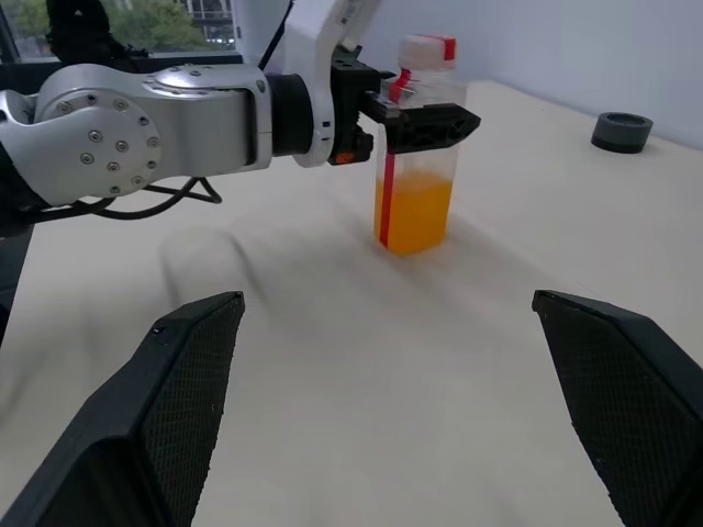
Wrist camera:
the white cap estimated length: 3.4 cm.
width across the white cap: 1.9 cm.
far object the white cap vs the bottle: The bottle.
